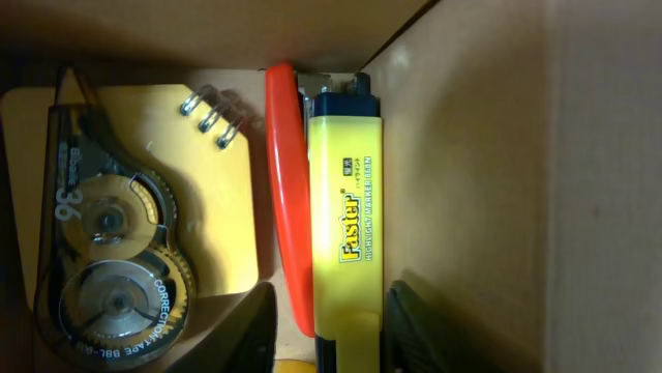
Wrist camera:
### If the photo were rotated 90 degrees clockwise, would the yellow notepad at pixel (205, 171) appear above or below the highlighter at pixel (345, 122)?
above

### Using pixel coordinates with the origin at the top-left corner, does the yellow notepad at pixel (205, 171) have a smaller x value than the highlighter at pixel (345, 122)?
yes

